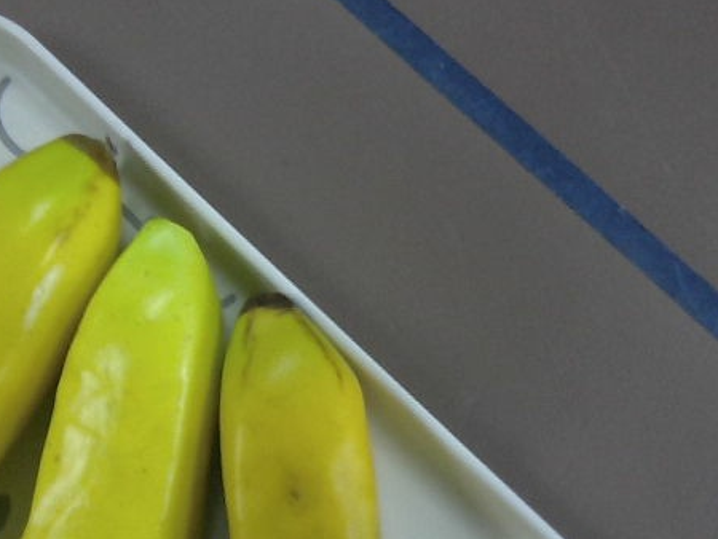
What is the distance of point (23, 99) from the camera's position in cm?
19.2

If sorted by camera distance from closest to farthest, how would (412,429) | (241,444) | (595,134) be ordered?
(241,444) < (412,429) < (595,134)

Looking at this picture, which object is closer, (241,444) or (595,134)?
(241,444)

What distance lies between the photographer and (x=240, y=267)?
7.25 inches

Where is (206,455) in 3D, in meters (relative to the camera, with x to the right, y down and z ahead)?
(-0.033, 0.040, 0.159)

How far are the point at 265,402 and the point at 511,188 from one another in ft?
0.294

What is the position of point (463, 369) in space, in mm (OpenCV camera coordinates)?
(26, 25, 190)

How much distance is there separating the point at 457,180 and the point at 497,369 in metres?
0.050

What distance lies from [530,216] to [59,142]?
0.118 m

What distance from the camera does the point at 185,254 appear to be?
0.165m

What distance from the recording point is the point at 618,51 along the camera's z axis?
0.680 feet

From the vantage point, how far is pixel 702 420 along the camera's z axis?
0.191m

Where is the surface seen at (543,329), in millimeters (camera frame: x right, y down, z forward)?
(47, 15, 193)

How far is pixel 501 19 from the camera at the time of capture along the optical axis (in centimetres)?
20.7

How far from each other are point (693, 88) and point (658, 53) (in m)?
0.013

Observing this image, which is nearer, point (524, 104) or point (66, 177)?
point (66, 177)

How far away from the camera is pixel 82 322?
6.17 inches

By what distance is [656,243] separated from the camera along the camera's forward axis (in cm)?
19.9

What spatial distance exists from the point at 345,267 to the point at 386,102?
46 mm

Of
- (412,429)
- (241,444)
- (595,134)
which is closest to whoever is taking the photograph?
(241,444)

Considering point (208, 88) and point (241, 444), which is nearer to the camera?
point (241, 444)

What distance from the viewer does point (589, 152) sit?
202 millimetres

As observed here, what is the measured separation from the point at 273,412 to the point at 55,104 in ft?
0.338
